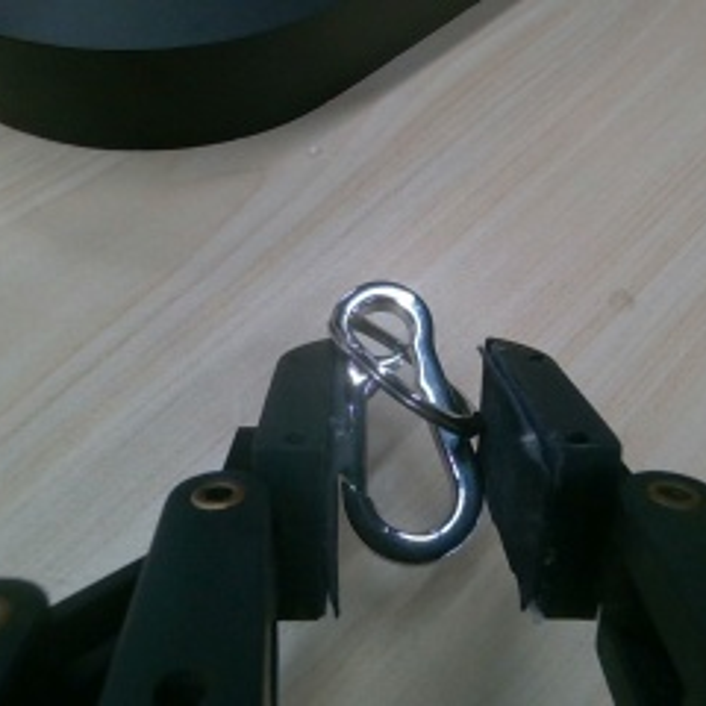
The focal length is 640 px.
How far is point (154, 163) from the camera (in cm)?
16.1
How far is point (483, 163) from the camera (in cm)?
16.9
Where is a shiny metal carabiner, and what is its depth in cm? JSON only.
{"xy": [433, 401], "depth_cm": 9.8}
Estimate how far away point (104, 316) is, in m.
0.142
